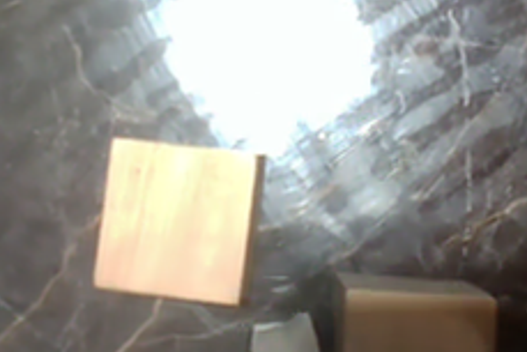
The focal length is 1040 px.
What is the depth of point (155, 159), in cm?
20.4
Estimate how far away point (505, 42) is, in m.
0.231
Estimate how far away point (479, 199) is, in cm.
23.0
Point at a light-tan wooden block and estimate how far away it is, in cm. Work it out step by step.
Location: (180, 187)
Opposite edges: (167, 295), (186, 147)
Apparent size = sqrt((186 - 167)^2 + (295 - 147)^2) = 149 px
Physical size ≈ 2.9 cm
Depth = focal length * physical size / apparent size = 1040 * 2.9 / 149 = 20.2 cm
